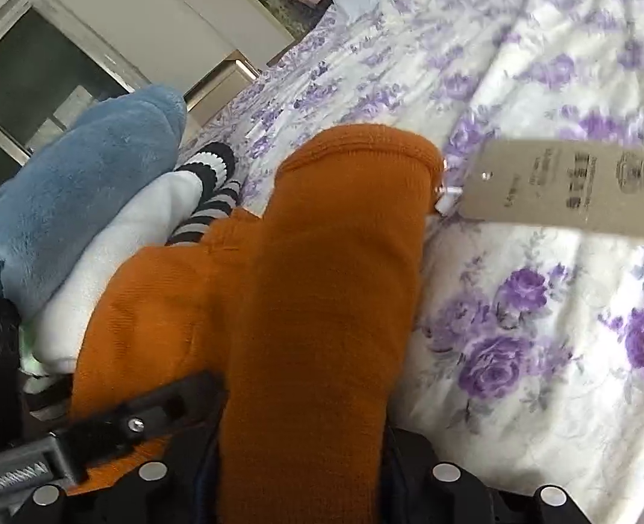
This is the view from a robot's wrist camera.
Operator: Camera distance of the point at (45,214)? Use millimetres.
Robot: 170 millimetres
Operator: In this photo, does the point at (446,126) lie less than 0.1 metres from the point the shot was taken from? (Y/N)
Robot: N
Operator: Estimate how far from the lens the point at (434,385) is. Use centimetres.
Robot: 13.0 centimetres
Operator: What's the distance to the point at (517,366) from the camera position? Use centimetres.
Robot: 11.4 centimetres
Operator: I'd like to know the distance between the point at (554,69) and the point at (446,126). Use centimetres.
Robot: 9.9 centimetres
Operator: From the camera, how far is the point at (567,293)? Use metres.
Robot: 0.117 metres
